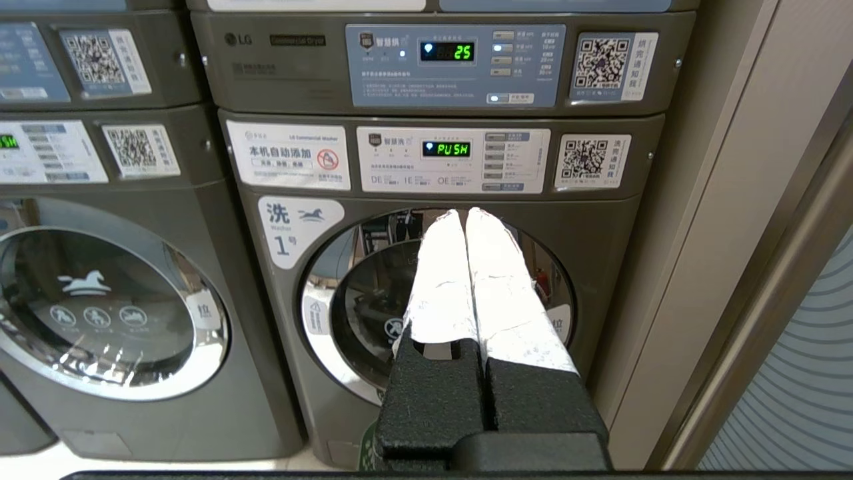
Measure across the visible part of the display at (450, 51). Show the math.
Actual span ≈ 7.0 cm
Opposite edges: (420, 51), (474, 52)
Span in the image = √((474 − 420)² + (52 − 51)²) = 54 px
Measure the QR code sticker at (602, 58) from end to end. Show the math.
Actual span ≈ 6.3 cm
Opposite edges: (602, 88), (603, 38)
Span in the image = √((603 − 602)² + (88 − 38)²) = 50 px
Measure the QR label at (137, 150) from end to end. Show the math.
Actual span ≈ 9.6 cm
Opposite edges: (112, 152), (173, 149)
Span in the image = √((173 − 112)² + (152 − 149)²) = 61 px
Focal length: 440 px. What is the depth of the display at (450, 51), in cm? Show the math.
Depth = focal length × actual span ÷ span in the image = 440 × 7.0 ÷ 54 = 57.0 cm
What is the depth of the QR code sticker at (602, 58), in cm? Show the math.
Depth = focal length × actual span ÷ span in the image = 440 × 6.3 ÷ 50 = 55.4 cm
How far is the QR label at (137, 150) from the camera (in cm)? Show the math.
Depth = focal length × actual span ÷ span in the image = 440 × 9.6 ÷ 61 = 69.2 cm
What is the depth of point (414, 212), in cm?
71.8
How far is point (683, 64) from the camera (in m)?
0.64
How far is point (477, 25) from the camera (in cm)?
55.2
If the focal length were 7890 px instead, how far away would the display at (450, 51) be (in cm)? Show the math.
Depth = focal length × actual span ÷ span in the image = 7890 × 7.0 ÷ 54 = 1022.8 cm
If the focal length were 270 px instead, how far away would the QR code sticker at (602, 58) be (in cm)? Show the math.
Depth = focal length × actual span ÷ span in the image = 270 × 6.3 ÷ 50 = 34.0 cm
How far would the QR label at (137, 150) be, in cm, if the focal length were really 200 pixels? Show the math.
Depth = focal length × actual span ÷ span in the image = 200 × 9.6 ÷ 61 = 31.5 cm
